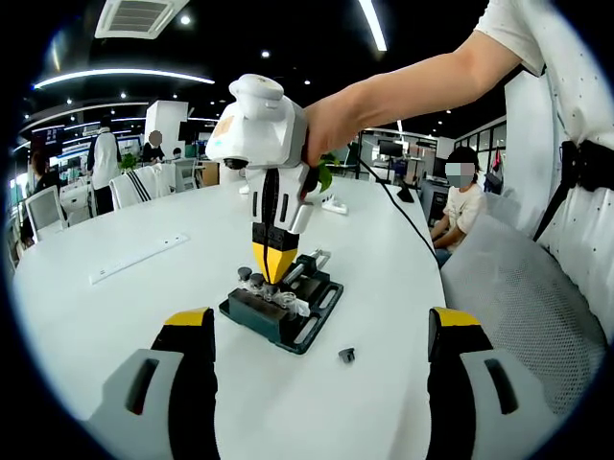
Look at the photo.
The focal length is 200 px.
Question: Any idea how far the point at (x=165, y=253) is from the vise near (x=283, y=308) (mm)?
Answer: 335

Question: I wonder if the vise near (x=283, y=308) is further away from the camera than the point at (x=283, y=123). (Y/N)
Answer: Y

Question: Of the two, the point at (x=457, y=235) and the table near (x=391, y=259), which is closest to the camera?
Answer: table near (x=391, y=259)

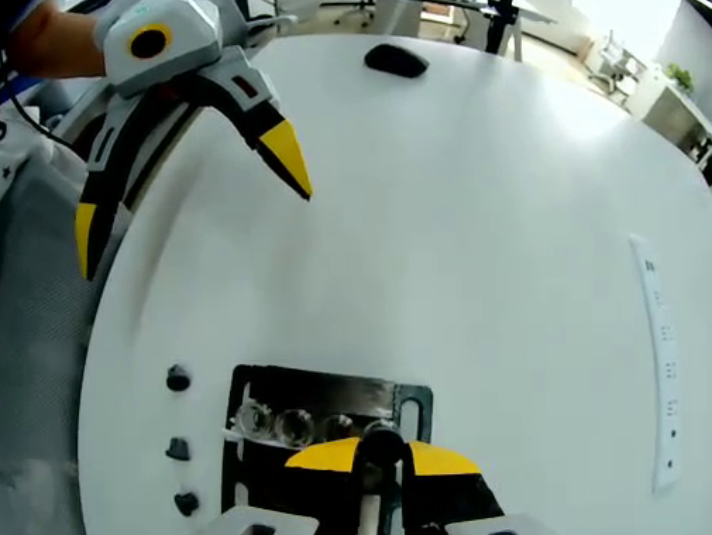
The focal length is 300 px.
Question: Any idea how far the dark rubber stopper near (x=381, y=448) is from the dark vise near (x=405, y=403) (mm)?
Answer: 74

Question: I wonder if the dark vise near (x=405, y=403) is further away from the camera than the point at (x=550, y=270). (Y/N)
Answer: N

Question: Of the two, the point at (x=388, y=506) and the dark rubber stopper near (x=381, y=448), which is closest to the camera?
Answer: dark rubber stopper near (x=381, y=448)

